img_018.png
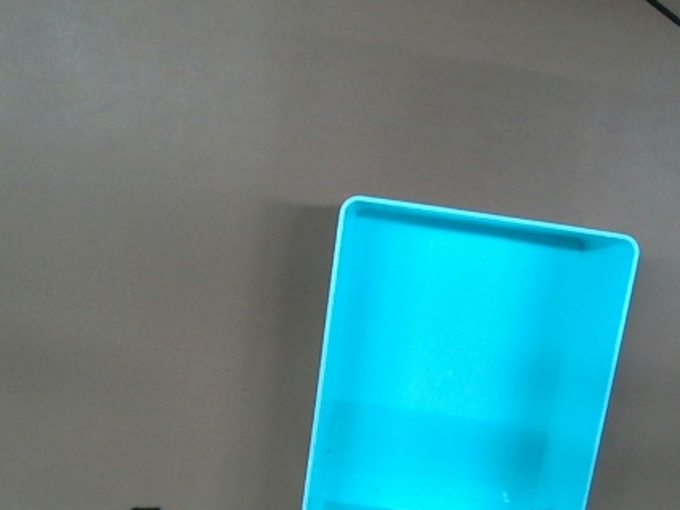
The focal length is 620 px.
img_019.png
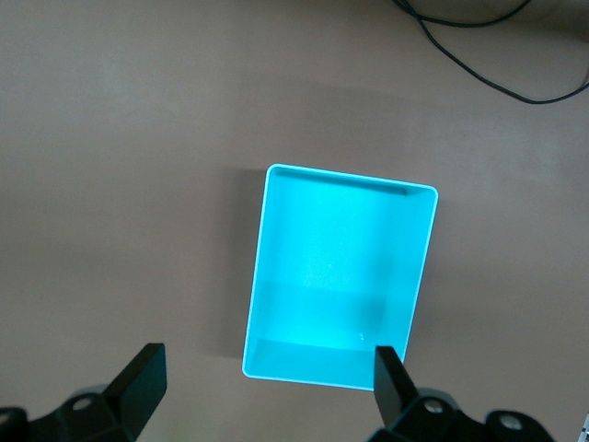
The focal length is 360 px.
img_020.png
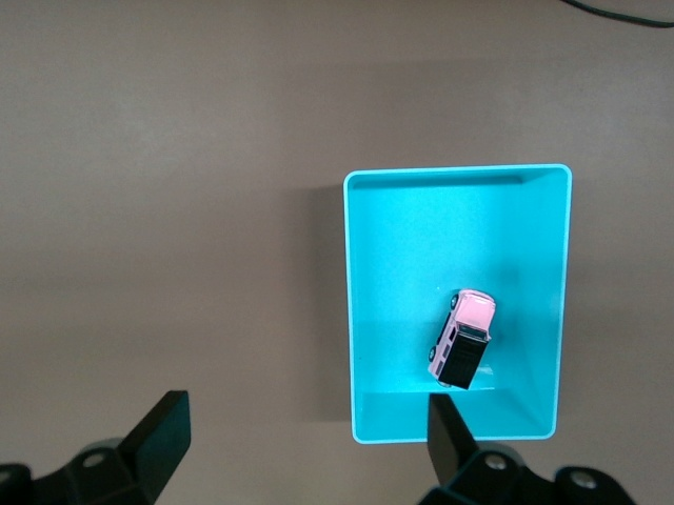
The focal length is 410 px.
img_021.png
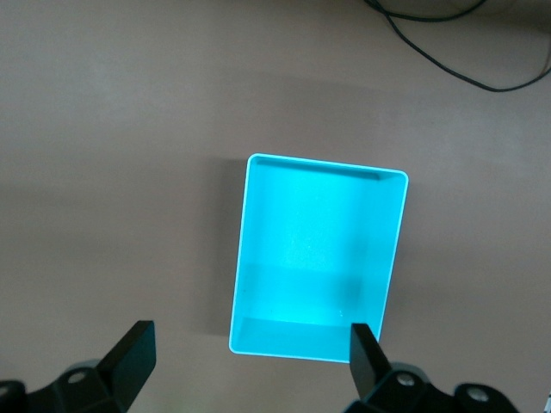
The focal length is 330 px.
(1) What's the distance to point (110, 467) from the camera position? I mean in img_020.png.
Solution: 10.3 cm.
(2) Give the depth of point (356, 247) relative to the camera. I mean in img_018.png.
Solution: 59.1 cm.
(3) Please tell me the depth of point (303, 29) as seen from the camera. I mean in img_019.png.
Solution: 54.9 cm.
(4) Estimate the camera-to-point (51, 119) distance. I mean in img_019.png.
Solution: 55.7 cm.
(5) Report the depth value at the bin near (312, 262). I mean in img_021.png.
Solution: 61.8 cm.
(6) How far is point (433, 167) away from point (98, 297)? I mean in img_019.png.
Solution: 61.3 cm.
